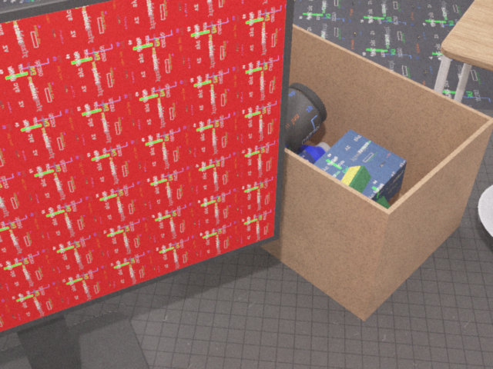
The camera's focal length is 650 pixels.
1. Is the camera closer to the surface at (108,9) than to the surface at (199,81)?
Yes
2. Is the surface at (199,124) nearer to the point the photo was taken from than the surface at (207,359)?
Yes
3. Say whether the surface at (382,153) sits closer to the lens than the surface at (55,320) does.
No
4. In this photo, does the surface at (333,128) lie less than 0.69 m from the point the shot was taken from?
No
